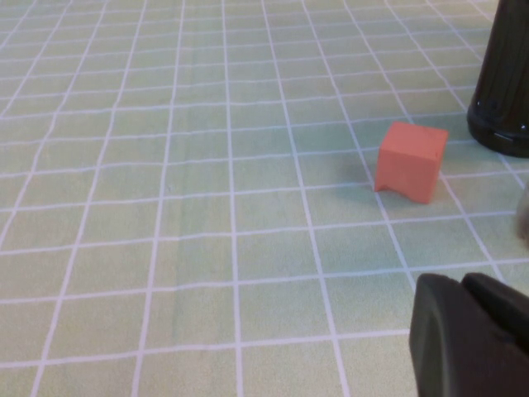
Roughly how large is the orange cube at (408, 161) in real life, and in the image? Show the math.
True size ≈ 4.5 cm
Opposite edges: (401, 193), (417, 126)
Size in pixels = √((417 − 401)² + (193 − 126)²) = 69 px
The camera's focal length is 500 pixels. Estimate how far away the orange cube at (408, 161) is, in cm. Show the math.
Depth = focal length × true size / size in pixels = 500 × 4.5 / 69 = 32.6 cm
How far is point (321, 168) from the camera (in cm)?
35.4
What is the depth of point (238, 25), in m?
0.56
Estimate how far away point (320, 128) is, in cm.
39.2
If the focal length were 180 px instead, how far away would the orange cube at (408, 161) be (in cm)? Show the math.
Depth = focal length × true size / size in pixels = 180 × 4.5 / 69 = 11.7 cm
